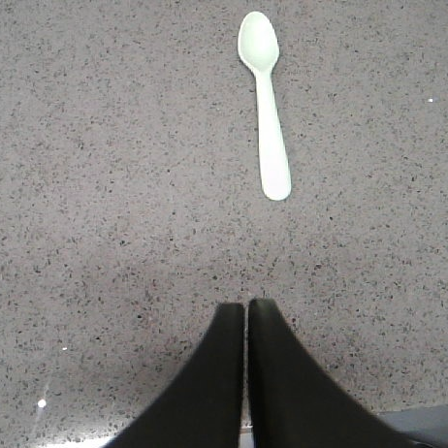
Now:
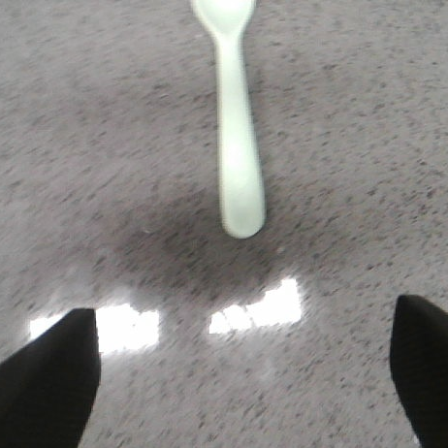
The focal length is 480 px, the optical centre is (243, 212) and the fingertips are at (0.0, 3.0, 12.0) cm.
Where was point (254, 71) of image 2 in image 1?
[281, 96]
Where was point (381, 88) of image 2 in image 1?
[371, 108]
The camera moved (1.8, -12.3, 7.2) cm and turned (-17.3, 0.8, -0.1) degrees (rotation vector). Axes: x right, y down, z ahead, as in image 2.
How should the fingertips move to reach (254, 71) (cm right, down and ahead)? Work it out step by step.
Same point in image 1: (281, 96)
Lens distortion: small
Without the rotation = (281, 96) rotated by (17.3, -0.8, 0.1) degrees = (279, -75)
Disparity in y = -75 − 71 = -146 px
Pixels from centre = -75 − 212 = -287 px
Depth = (focal length × move down − pixels from centre × move ahead) / disparity = (480 × (-12.3) − (-287) × 7.2) / (-146) = (-5904 − (-2066.4)) / (-146) = -3837.6 / (-146) = 26.3 cm
Right of the camera = (x − centre x) × depth / focal length = (254 − 243) × 26.3 / 480 = 0.6 cm
Down from the camera = (y − centre y) × depth / focal length = (71 − 212) × 26.3 / 480 = -7.7 cm
From the fingertips = (right, down, depth) − fingertips = (0.6, -7.7, 26.3) − (0.0, 3.0, 12.0) = (0.6, -10.7, 14.3) cm
Between the fingers? no
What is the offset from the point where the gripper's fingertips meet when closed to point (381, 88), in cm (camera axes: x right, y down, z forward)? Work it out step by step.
Same point in image 1: (371, 108)
Lens distortion: small
Without the rotation = (371, 108) rotated by (17.3, -0.8, 0.1) degrees = (379, -59)
Disparity in y = -59 − 88 = -147 px
Pixels from centre = -59 − 212 = -271 px
Depth = (focal length × move down − pixels from centre × move ahead) / disparity = (480 × (-12.3) − (-271) × 7.2) / (-147) = (-5904 − (-1951.2)) / (-147) = -3952.8 / (-147) = 26.9 cm
Right of the camera = (x − centre x) × depth / focal length = (381 − 243) × 26.9 / 480 = 7.7 cm
Down from the camera = (y − centre y) × depth / focal length = (88 − 212) × 26.9 / 480 = -6.9 cm
From the fingertips = (right, down, depth) − fingertips = (7.7, -6.9, 26.9) − (0.0, 3.0, 12.0) = (7.7, -9.9, 14.9) cm
Between the fingers? no
